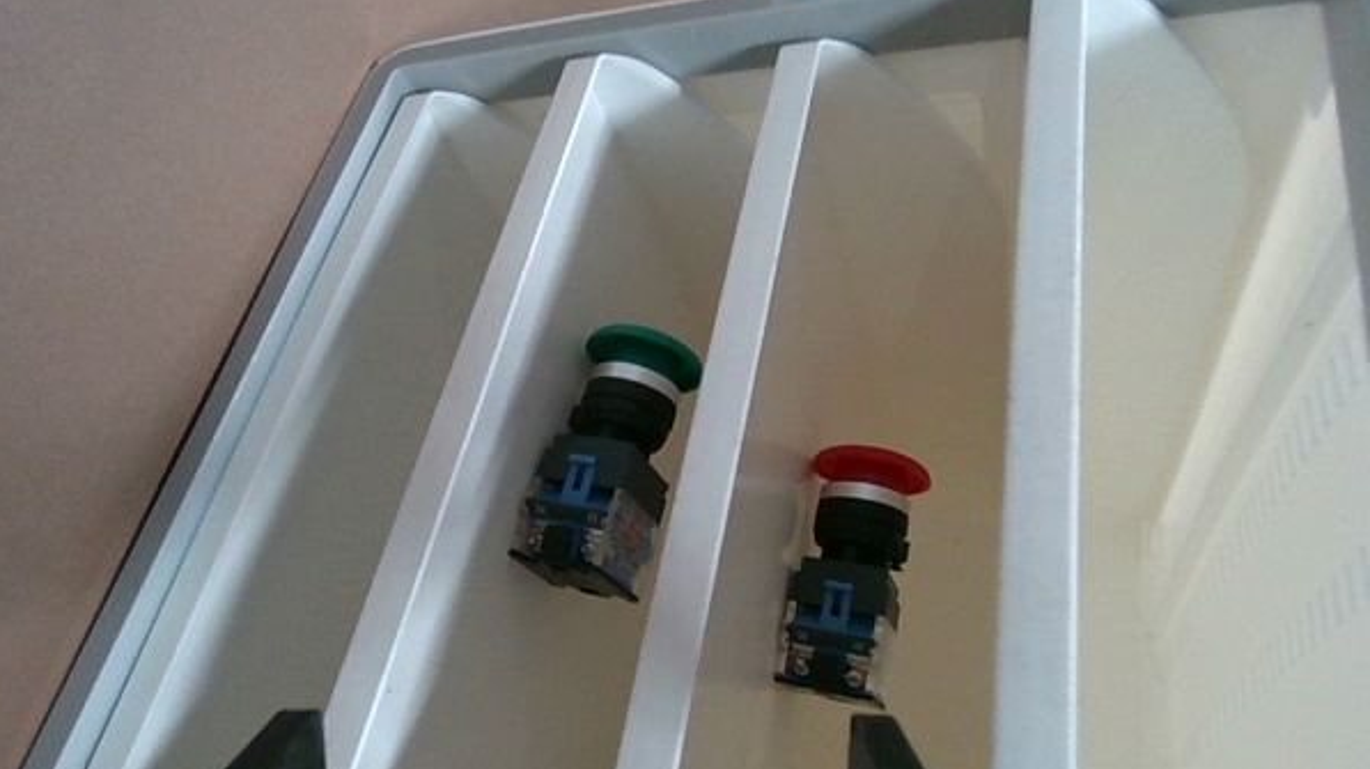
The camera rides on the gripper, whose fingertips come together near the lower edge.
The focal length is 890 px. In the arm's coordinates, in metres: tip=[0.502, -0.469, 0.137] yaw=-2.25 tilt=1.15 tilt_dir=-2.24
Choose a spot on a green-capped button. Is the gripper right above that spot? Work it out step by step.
Green-capped button: pixel (616, 469)
Going straight down, the gripper lands at: (364, 720)
Offset right in the picture: about 0.086 m
Offset up in the picture: about 0.043 m
Picture right, in the arm's axes = (cos(yaw), sin(yaw)) = (cos(-2.25), sin(-2.25)) = (-0.628, -0.778)
Picture up, in the arm's axes = (-sin(yaw), cos(yaw)) = (0.778, -0.628)
Move = offset right * picture right + offset up * picture up = 0.086 * (-0.628, -0.778) + 0.043 * (0.778, -0.628) = (-0.021, -0.094) m
New position = tip + move = (0.502, -0.469) + (-0.021, -0.094) = (0.481, -0.563) m
Length of the move = sqrt((-0.021)^2 + (-0.094)^2) = 0.096 m
Lined up (within 0.02 m)? 0.096 >= 0.02, so no
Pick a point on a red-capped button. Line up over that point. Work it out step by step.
Red-capped button: pixel (854, 558)
Going straight down, the gripper lands at: (364, 720)
Offset right in the picture: about 0.138 m
Offset up in the picture: about 0.011 m
Picture right, in the arm's axes = (cos(yaw), sin(yaw)) = (cos(-2.25), sin(-2.25)) = (-0.628, -0.778)
Picture up, in the arm's axes = (-sin(yaw), cos(yaw)) = (0.778, -0.628)
Move = offset right * picture right + offset up * picture up = 0.138 * (-0.628, -0.778) + 0.011 * (0.778, -0.628) = (-0.078, -0.114) m
New position = tip + move = (0.502, -0.469) + (-0.078, -0.114) = (0.424, -0.583) m
Length of the move = sqrt((-0.078)^2 + (-0.114)^2) = 0.138 m
Lined up already (within 0.02 m)? 0.138 >= 0.02, so no
